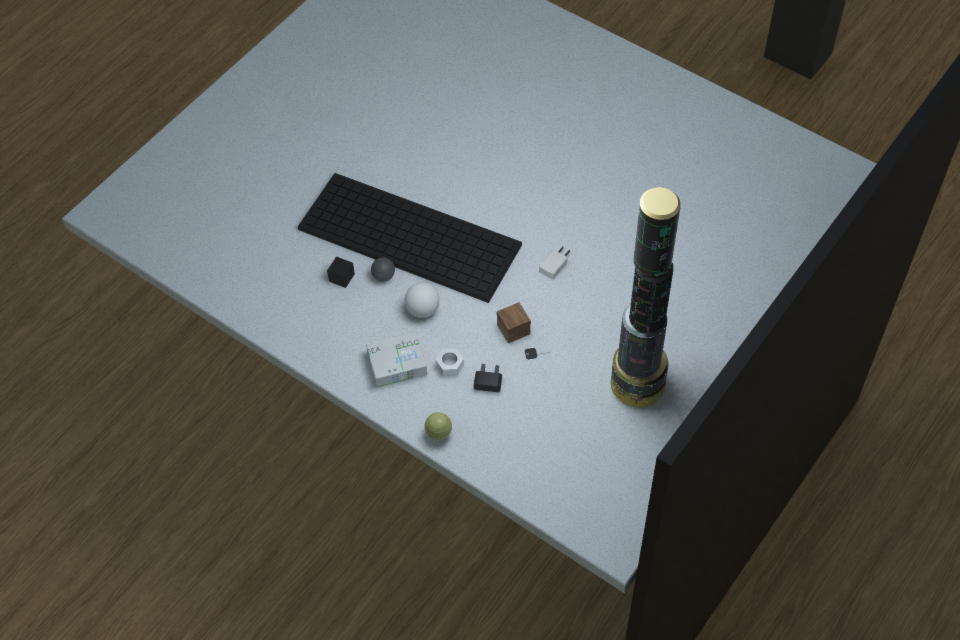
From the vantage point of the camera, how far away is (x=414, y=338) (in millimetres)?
2266

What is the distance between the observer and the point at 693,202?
244.3 centimetres

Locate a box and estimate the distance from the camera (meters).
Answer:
(396, 359), 2.244 meters

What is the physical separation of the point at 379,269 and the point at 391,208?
0.14 meters

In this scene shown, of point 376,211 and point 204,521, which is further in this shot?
point 204,521

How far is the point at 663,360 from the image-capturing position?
218.4cm

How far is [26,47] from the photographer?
3.67 m

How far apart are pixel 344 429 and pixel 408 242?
747 millimetres

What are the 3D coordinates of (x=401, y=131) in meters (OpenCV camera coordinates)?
(-0.140, -0.336, 2.546)

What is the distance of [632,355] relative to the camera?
2115 millimetres

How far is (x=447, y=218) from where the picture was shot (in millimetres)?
2413

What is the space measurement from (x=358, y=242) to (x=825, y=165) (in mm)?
821

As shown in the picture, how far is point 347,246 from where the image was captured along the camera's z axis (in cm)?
239.3

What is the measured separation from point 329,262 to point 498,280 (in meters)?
0.29

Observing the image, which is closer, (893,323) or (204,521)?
(204,521)

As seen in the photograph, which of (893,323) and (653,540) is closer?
(653,540)

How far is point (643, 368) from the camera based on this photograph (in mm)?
2137

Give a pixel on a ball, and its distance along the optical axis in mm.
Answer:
[422,300], 2278 mm

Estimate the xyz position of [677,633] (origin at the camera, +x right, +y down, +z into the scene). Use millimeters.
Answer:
(344, 547, 2491)
